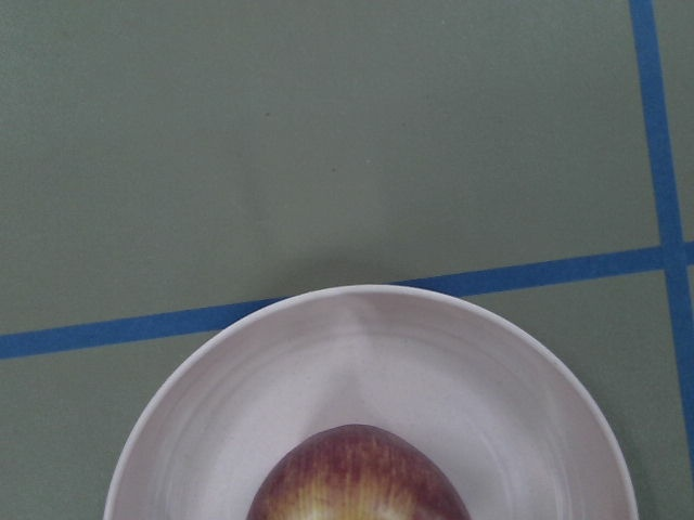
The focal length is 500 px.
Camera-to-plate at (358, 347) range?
approximately 204 mm

